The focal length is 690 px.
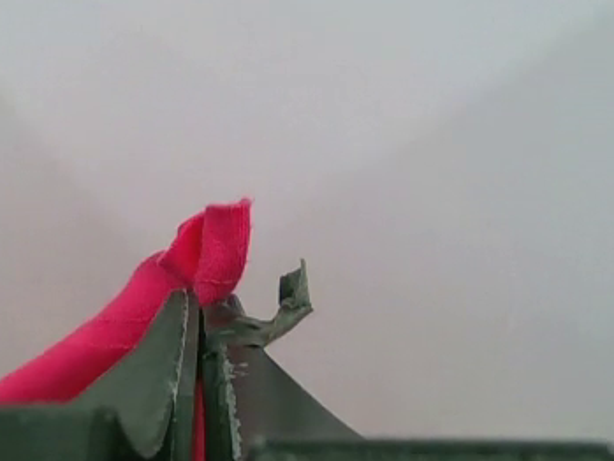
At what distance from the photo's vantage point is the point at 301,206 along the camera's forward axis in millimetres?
614

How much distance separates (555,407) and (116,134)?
0.459 metres

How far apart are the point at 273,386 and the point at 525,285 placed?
0.537 m

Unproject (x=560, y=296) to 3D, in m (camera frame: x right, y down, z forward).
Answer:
(0.205, 0.054, 0.595)

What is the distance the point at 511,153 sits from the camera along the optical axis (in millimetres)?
567

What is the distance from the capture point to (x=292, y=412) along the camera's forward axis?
0.279ft

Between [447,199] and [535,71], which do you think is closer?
[535,71]

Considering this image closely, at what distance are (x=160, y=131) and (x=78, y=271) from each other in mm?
179

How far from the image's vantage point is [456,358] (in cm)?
63.1

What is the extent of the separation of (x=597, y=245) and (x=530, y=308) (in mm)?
74

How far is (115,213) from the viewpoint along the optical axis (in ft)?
2.143

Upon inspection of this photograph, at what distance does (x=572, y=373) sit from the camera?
615mm

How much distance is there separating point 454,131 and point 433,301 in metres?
0.150

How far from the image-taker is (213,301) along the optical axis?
0.135 m

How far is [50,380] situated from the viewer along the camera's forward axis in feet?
0.459

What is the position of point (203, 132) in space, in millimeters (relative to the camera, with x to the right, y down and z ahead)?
(-94, -87, 610)

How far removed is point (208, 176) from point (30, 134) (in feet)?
0.609

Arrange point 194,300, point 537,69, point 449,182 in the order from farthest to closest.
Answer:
point 449,182 → point 537,69 → point 194,300

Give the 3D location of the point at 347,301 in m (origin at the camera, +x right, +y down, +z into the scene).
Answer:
(0.035, 0.064, 0.635)

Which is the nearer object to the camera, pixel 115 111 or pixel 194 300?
pixel 194 300

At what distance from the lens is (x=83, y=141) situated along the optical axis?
635 mm

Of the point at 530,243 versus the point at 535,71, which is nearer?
the point at 535,71

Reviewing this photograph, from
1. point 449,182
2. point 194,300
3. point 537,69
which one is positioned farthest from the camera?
point 449,182
